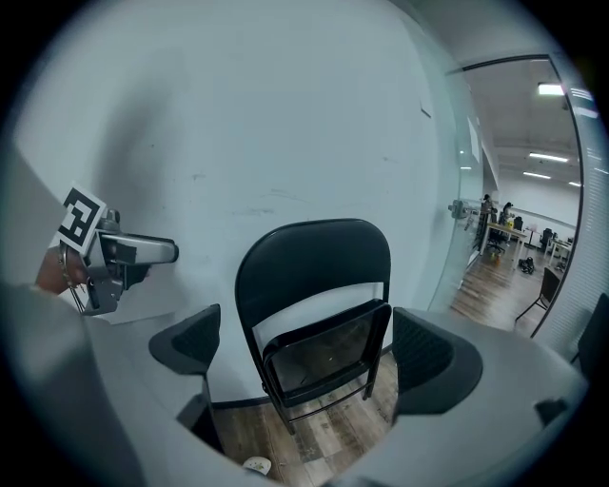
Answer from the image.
Input: The black folding chair seen at (320, 310) and the surface at (338, 212): which of them is farther from the lens? Use a full sentence.
Output: Out of the black folding chair seen at (320, 310) and the surface at (338, 212), the one further from the camera is the black folding chair seen at (320, 310).
Input: The surface at (393, 170) and the surface at (183, 243): which of them is farther from the lens? Use a full sentence.
Output: Out of the surface at (393, 170) and the surface at (183, 243), the one further from the camera is the surface at (393, 170).
Input: The surface at (186, 203) and the surface at (363, 223): which of them is farther from the lens? Use a full sentence.
Output: Out of the surface at (186, 203) and the surface at (363, 223), the one further from the camera is the surface at (363, 223).
